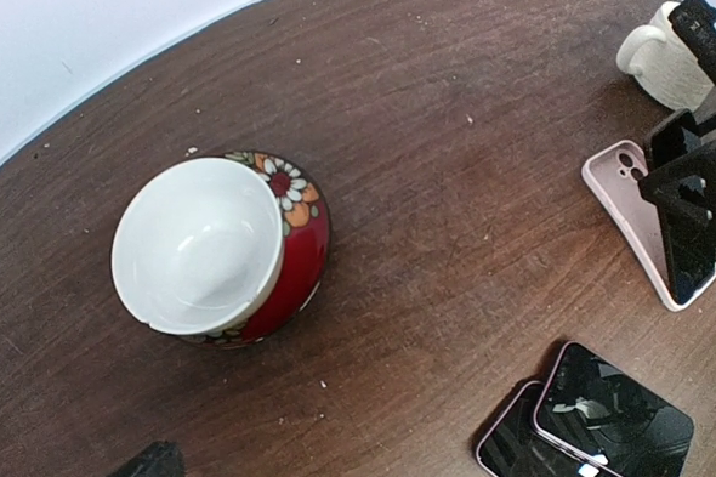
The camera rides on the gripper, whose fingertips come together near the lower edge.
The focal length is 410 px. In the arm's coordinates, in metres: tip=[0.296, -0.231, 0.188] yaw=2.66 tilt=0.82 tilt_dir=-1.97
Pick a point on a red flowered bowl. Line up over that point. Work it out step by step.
Red flowered bowl: pixel (305, 249)
Spot straight below the gripper: (372, 438)
Offset right in the image ≈ -0.044 m
Offset up in the image ≈ 0.128 m
Image right, in the arm's axes = (cos(yaw), sin(yaw)) = (cos(2.66), sin(2.66)) = (-0.886, 0.463)
Image up, in the arm's axes = (-sin(yaw), cos(yaw)) = (-0.463, -0.886)
Move = offset right × image right + offset up × image up = -0.044 × (-0.886, 0.463) + 0.128 × (-0.463, -0.886) = (-0.020, -0.134) m
New position = tip + move = (0.296, -0.231) + (-0.020, -0.134) = (0.276, -0.365) m
Length of the move = √((-0.020)² + (-0.134)²) = 0.135 m
Lined up before moving (within 0.02 m)? 0.135 ≥ 0.02, so no
